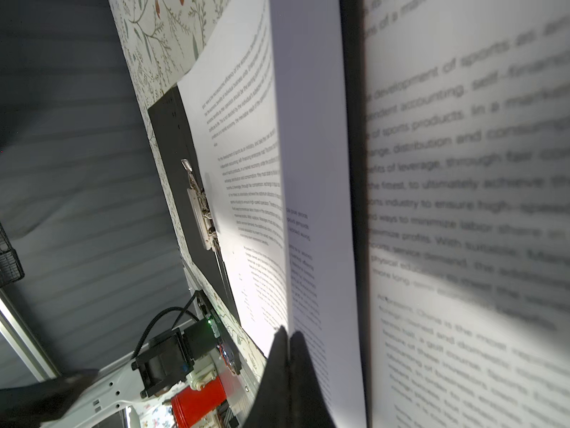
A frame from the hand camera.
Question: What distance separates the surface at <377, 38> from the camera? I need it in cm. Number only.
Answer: 7.9

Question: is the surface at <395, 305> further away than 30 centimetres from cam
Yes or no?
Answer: no

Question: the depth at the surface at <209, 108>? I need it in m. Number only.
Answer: 0.207

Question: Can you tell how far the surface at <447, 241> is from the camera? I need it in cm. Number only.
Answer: 8.1

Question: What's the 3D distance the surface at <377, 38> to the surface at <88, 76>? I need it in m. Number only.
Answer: 0.663

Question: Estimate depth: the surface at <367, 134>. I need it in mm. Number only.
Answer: 93

